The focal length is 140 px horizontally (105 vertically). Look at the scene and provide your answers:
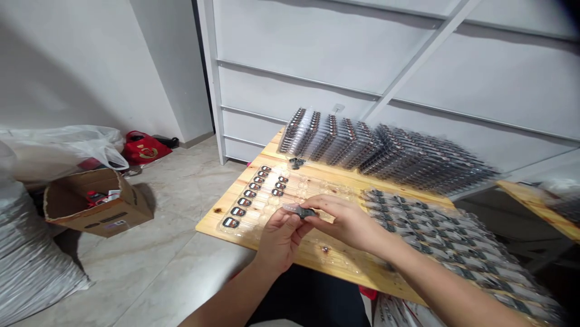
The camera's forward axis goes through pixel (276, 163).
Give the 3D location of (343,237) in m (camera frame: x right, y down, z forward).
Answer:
(0.089, 0.130, 0.191)

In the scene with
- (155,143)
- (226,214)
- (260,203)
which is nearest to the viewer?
(226,214)

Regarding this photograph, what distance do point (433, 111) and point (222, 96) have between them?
111.9 centimetres

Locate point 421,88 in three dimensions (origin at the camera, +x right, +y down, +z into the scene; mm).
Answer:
(765, -524, 761)

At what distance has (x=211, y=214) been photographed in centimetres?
35.7

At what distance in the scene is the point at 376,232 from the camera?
0.183 meters

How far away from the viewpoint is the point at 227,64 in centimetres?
77.5

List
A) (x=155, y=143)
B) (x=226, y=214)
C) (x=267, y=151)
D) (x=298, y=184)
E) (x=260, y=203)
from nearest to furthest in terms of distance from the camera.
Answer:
(x=226, y=214)
(x=260, y=203)
(x=298, y=184)
(x=267, y=151)
(x=155, y=143)

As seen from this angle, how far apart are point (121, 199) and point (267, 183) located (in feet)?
2.586

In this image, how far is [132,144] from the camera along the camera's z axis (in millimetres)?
1201

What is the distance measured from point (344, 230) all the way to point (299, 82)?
94.8 centimetres

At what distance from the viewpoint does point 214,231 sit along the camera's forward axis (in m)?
0.319

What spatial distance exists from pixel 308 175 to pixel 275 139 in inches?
11.97

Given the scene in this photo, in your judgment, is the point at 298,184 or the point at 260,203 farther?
the point at 298,184

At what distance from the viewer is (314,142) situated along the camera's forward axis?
1.780 ft

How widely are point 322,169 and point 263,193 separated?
284mm

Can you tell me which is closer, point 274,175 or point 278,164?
point 274,175

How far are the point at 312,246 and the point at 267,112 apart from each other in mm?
941

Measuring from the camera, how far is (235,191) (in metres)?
0.416

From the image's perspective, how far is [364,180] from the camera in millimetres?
579

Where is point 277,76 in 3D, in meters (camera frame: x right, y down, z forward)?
(0.010, -0.639, 0.803)

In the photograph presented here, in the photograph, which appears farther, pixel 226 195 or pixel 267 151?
pixel 267 151

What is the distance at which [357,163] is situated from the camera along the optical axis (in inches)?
22.56
